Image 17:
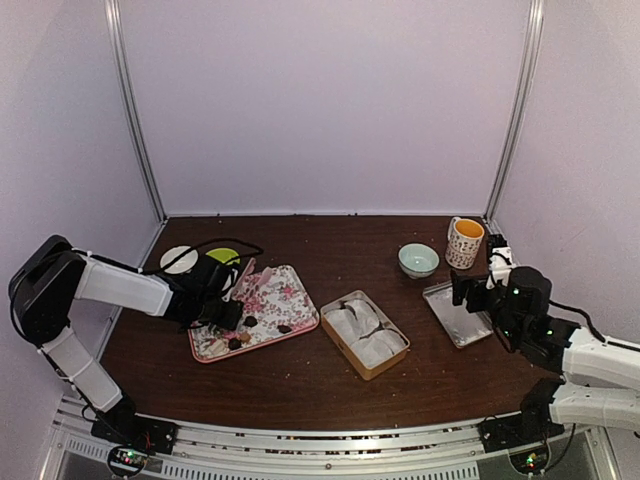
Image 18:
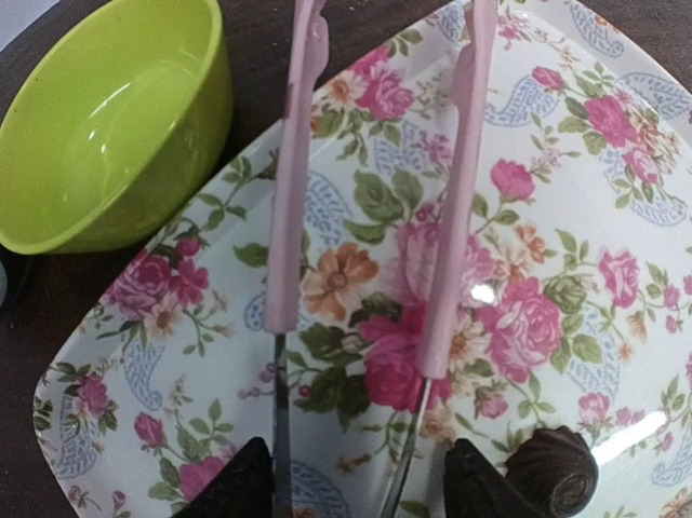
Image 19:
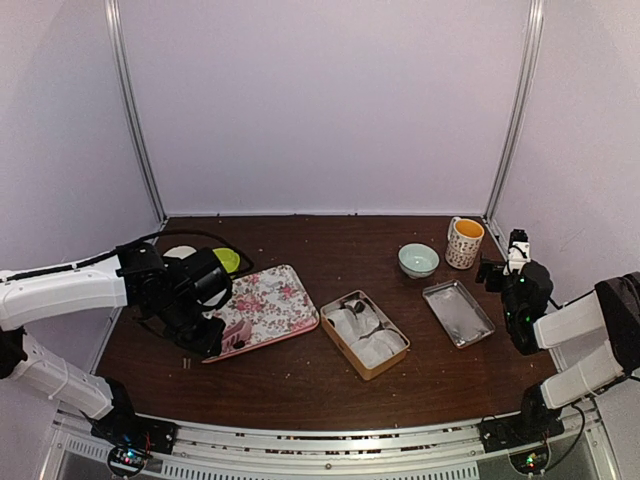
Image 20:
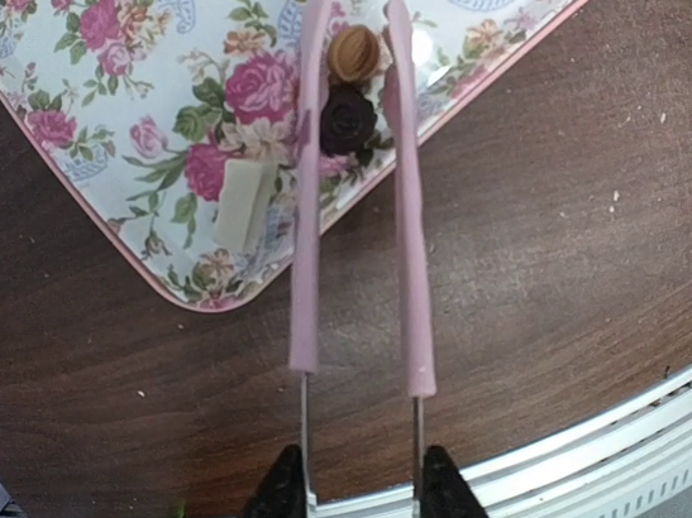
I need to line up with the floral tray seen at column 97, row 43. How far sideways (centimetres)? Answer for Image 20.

The side offset from the fingertips to the floral tray seen at column 97, row 43 works out to 12.2cm left.

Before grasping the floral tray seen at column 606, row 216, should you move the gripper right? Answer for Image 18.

yes

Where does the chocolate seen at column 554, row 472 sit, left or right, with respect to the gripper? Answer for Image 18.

In the photo, the chocolate seen at column 554, row 472 is found to the right of the gripper.

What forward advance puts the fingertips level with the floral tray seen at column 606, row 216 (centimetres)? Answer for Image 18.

Moving straight along its axis, the tool tip reaches the level of the floral tray seen at column 606, row 216 after 4.1cm.

